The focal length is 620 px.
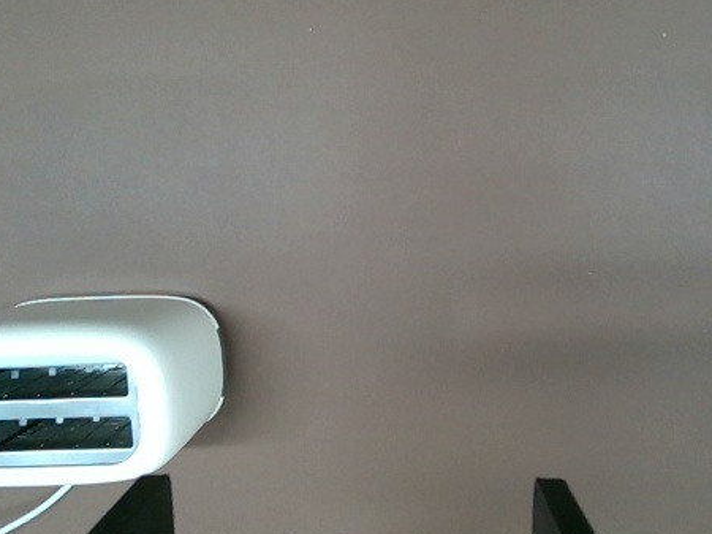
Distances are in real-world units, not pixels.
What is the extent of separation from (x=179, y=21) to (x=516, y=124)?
342 millimetres

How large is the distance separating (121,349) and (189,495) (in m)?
0.248

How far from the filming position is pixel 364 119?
1.984 feet

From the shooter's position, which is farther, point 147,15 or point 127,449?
point 147,15

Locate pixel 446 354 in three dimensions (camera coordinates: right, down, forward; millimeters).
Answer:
(93, 89, 621)

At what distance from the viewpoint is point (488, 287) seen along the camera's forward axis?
2.011 feet

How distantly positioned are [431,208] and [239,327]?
227 mm

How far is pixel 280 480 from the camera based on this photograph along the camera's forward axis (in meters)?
0.640

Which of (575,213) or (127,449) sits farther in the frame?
(575,213)

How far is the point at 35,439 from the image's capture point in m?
0.509

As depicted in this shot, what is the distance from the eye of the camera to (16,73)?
2.025 feet

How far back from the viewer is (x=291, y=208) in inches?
24.24

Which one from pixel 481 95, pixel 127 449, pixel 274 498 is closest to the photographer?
pixel 127 449

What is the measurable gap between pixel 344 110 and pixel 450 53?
11.7 centimetres

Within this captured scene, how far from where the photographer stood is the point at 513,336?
61.6 centimetres

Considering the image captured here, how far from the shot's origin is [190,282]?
627 mm

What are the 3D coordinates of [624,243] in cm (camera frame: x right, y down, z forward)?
(27.0, -2.4, 60.2)

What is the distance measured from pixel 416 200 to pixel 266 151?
0.156 m

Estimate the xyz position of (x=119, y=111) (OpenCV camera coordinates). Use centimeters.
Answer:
(-23.1, -15.1, 61.6)

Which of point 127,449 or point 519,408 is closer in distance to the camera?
point 127,449

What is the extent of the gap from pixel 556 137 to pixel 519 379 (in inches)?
9.70

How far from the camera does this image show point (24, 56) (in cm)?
61.5

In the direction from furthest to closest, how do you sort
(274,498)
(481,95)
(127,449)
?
(274,498) > (481,95) > (127,449)
